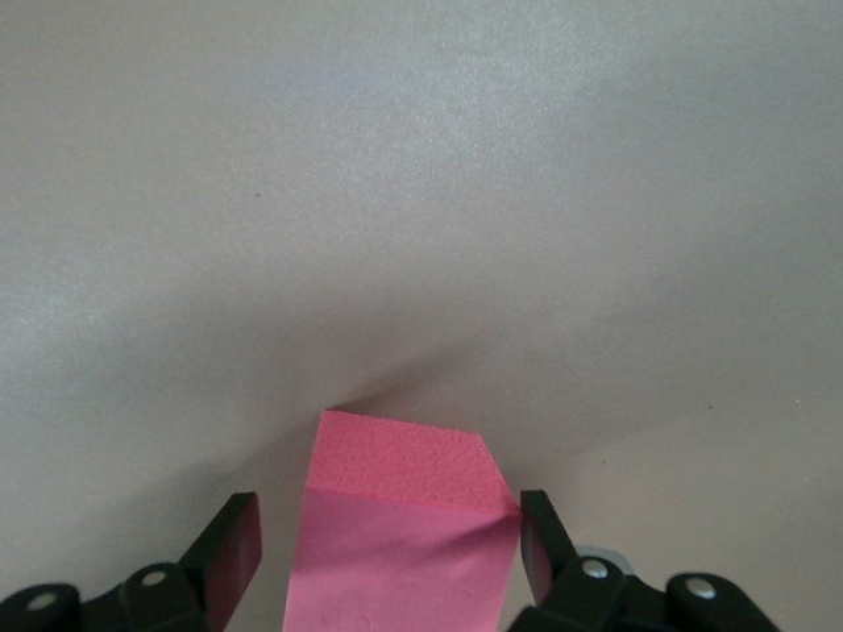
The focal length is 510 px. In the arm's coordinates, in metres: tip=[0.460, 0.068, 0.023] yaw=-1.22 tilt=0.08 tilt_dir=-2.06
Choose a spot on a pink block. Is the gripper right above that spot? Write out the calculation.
Pink block: at (402, 528)
Going straight down, the gripper lands at: (390, 503)
Offset right in the picture ≈ 0.004 m
Offset up in the picture ≈ 0.008 m, after correcting for the viewing angle (in raw pixels, the point is below the landing spot)
Picture right, in the arm's axes = (cos(yaw), sin(yaw)) = (cos(-1.22), sin(-1.22)) = (0.344, -0.939)
Picture up, in the arm's axes = (-sin(yaw), cos(yaw)) = (0.939, 0.344)
Move = offset right * picture right + offset up * picture up = 0.004 * (0.344, -0.939) + 0.008 * (0.939, 0.344) = (0.009, -0.001) m
Target = tip + move = (0.460, 0.068) + (0.009, -0.001) = (0.469, 0.067) m
Distance to move = sqrt(0.009^2 + (-0.001)^2) = 0.009 m
Lined up (within 0.02 m)? 0.009 < 0.02, so yes
